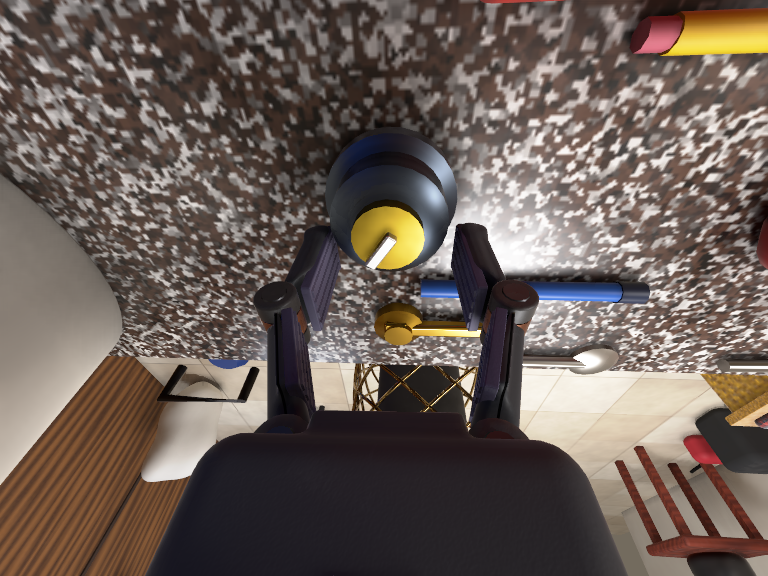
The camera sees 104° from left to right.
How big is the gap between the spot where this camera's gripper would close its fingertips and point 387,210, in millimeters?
29

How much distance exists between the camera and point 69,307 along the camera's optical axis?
0.19 meters

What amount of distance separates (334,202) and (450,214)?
0.06 meters

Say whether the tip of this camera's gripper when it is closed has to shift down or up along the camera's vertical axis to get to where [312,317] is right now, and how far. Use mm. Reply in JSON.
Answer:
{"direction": "down", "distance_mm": 24}

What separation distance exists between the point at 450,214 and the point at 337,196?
0.06m

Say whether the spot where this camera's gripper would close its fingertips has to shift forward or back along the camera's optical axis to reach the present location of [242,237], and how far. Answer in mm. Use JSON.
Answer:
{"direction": "forward", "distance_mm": 45}

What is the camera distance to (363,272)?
19.4cm

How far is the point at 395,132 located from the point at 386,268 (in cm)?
5.7

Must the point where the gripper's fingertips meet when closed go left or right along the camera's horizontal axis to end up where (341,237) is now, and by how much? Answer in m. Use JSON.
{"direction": "left", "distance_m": 0.024}

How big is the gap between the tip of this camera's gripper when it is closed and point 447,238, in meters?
0.05

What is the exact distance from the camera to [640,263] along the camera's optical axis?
0.584 feet

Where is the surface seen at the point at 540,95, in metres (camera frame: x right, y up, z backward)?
(0.066, 0.081, -0.125)

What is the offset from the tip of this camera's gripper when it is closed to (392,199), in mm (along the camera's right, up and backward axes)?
(-1, 22, 20)

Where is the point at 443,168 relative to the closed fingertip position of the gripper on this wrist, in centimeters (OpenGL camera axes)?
(2.1, 4.0, 0.5)

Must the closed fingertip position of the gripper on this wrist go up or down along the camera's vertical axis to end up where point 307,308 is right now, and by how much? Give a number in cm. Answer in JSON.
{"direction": "down", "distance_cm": 2.0}

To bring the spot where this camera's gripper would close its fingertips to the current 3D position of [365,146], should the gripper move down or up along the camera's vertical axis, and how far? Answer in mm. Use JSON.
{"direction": "up", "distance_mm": 48}

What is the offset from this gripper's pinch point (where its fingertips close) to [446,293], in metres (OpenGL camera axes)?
(0.034, -0.016, -0.051)

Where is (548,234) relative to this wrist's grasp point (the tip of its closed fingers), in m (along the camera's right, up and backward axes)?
(0.088, 0.018, -0.033)

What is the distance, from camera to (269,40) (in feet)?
0.39

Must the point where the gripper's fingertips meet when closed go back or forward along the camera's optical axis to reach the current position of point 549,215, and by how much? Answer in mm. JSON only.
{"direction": "forward", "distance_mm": 25}
